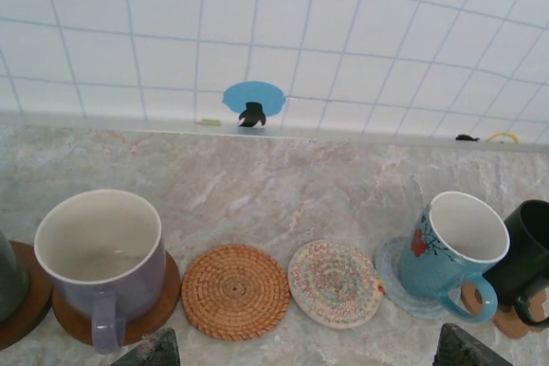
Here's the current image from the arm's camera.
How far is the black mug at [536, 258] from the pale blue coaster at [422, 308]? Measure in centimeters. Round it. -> 12 cm
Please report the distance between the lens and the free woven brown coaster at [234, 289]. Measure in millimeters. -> 374 mm
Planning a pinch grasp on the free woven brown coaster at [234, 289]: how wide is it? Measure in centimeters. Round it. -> 10 cm
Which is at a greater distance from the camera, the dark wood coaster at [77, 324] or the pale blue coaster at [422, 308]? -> the pale blue coaster
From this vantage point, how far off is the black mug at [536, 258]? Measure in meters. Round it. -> 0.37 m
